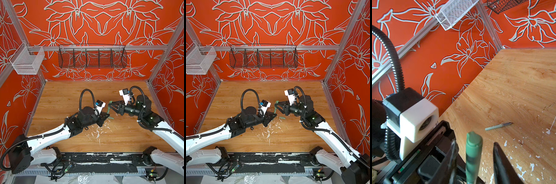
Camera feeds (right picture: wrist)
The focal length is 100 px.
(1) what's the forward distance to the pale green pen seen at (498, 126) from the fingertips along the gripper's axis
A rough figure will do. Use a full sentence.
Solution: The axial distance from the jaws to the pale green pen seen at (498, 126) is 247 mm.
(2) Determine the left-right offset of the pale green pen seen at (498, 126) from the fingertips. A rough figure will do. Use a full sentence.
Solution: Measured sideways from the fingers, the position of the pale green pen seen at (498, 126) is 99 mm right.
